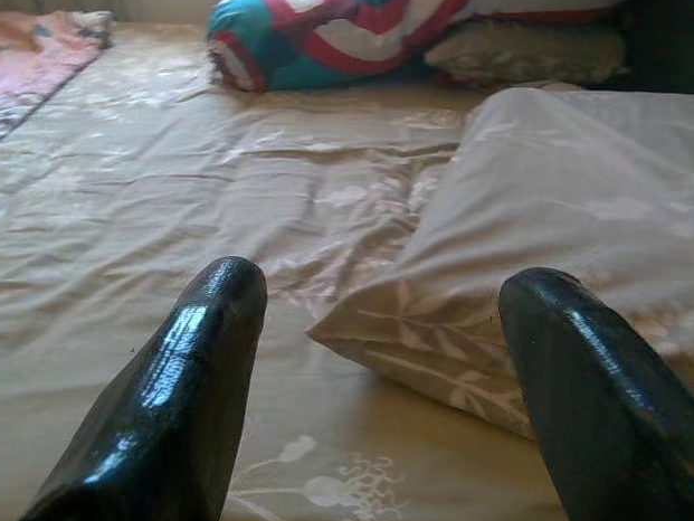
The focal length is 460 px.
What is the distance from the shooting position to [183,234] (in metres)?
0.582

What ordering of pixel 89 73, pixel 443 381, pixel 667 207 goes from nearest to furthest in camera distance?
pixel 443 381
pixel 667 207
pixel 89 73

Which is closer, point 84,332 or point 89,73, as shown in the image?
point 84,332

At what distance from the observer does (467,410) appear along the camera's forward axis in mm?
369

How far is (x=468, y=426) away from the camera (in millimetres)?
371

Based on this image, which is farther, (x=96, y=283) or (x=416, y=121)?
(x=416, y=121)

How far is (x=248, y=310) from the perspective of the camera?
8.9 centimetres

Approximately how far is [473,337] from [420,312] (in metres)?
0.044

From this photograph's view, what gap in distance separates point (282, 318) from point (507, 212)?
24.9cm

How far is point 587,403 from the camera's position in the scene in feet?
0.231

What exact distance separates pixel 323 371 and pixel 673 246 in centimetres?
32.1

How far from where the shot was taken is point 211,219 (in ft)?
2.000

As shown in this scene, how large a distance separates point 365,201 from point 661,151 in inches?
14.55

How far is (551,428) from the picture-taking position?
0.273 ft

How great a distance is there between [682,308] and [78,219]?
66.1cm

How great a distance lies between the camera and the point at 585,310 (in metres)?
0.076

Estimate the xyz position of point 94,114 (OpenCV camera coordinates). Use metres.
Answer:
(-0.473, -0.273, 0.858)

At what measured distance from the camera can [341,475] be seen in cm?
34.5

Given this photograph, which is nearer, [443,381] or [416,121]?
[443,381]

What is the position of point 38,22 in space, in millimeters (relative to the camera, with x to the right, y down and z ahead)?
(-767, -592, 1144)

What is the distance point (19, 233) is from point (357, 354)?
471mm

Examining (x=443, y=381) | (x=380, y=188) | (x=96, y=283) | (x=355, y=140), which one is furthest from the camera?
(x=355, y=140)

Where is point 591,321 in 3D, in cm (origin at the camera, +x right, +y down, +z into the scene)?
(4.0, 1.0, 7.3)
